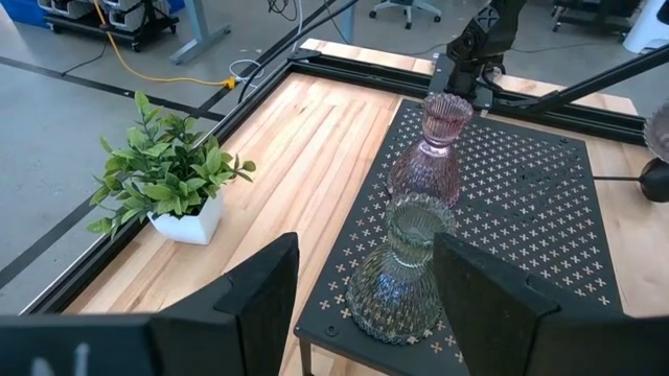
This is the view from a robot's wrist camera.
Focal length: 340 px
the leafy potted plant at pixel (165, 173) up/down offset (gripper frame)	1.8 in down.
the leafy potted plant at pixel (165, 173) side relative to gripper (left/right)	Left.
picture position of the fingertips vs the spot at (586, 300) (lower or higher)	Higher.
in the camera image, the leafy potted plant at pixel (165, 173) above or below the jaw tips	Above.
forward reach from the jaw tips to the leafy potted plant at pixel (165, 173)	9.3 in.
